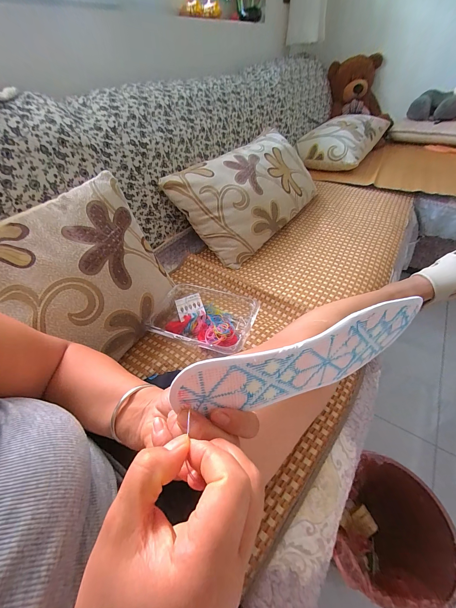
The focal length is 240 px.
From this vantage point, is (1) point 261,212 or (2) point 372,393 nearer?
(2) point 372,393

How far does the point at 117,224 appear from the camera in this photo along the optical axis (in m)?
0.512

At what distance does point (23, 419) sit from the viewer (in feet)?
0.681

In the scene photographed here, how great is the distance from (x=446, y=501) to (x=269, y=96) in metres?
1.794

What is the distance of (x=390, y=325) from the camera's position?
22.9 centimetres

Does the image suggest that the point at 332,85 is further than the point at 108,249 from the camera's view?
Yes

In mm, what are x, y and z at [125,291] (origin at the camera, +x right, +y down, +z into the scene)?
(-210, -25, 501)

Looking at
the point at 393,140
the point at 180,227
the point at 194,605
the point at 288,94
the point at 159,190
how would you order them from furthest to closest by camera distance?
the point at 393,140
the point at 288,94
the point at 180,227
the point at 159,190
the point at 194,605

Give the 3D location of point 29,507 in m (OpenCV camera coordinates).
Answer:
(-0.133, 0.136, 0.164)

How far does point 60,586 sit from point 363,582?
0.519 meters

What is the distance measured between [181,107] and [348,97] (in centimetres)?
145.6

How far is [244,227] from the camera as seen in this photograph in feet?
2.467

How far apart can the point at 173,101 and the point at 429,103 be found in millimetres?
1625

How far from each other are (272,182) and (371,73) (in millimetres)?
1490

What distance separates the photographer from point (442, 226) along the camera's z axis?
1.114 metres

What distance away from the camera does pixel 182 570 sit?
0.106 meters

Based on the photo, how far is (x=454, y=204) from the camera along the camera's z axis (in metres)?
1.046

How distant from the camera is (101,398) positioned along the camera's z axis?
0.283 m

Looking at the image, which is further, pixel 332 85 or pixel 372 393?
pixel 332 85

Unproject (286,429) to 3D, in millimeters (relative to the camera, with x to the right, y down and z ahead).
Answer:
(89, 191, 372)

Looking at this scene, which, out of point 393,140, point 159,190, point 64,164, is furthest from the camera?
point 393,140

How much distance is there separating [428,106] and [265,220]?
1563 millimetres

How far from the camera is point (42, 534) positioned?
161 mm
